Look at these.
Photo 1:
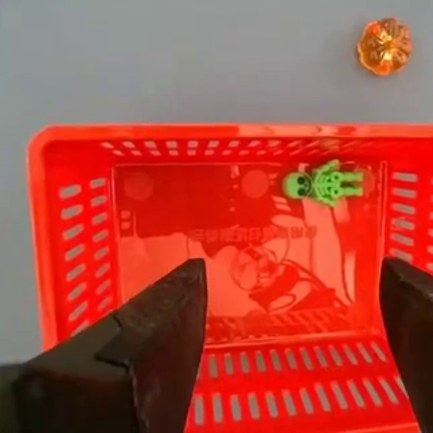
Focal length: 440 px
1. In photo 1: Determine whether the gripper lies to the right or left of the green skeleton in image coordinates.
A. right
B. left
B
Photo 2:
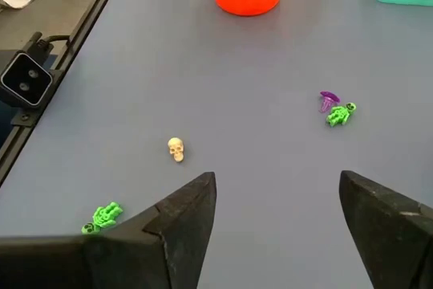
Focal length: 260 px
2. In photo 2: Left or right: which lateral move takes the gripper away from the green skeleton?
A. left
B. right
A
